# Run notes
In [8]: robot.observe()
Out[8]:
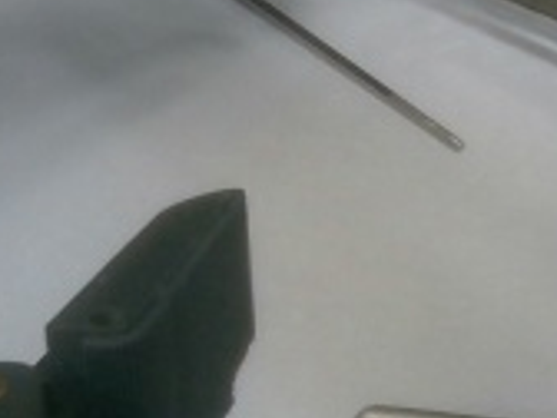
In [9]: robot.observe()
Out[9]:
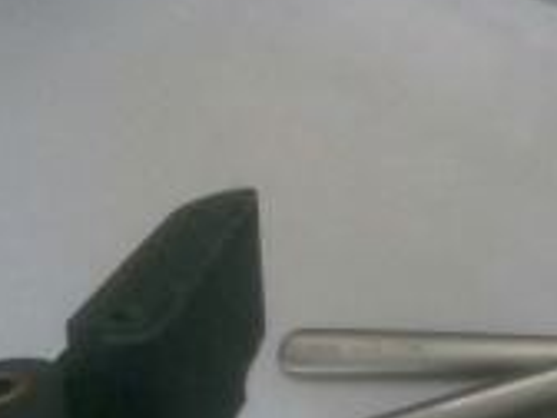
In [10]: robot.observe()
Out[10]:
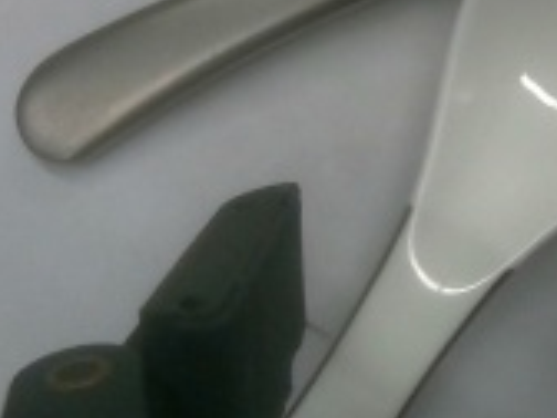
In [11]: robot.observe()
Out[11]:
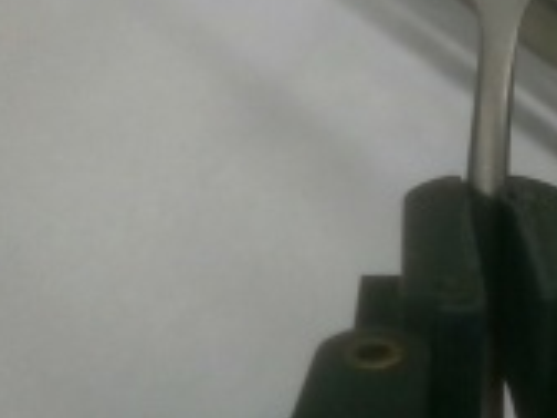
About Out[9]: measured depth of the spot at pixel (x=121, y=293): 7.7cm.
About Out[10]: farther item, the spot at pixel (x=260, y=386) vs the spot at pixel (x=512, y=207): The spot at pixel (x=512, y=207).
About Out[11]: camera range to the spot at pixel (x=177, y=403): 19.8cm.
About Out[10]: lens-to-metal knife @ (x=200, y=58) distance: 12.8cm.
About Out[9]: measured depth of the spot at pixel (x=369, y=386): 18.4cm.
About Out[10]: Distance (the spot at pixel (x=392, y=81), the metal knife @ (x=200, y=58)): 3.3cm.
